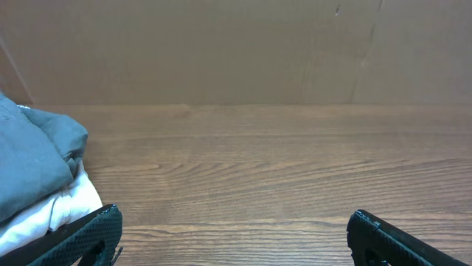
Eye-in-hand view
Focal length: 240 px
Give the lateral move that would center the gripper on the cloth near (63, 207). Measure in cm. 19.8 cm left
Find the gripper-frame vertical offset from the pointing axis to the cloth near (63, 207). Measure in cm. 12.2 cm down
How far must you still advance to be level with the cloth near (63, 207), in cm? 13.5 cm
